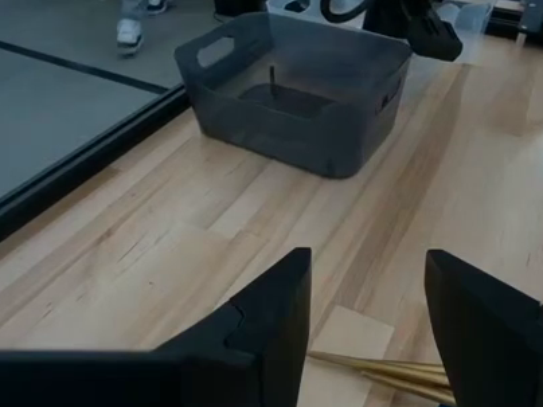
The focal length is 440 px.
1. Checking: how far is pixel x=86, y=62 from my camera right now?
roughly 2632 mm
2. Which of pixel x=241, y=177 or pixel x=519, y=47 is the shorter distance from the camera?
pixel x=241, y=177
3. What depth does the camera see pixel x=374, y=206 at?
roughly 357 mm
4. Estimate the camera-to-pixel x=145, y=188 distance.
roughly 395 mm
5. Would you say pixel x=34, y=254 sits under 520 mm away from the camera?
yes
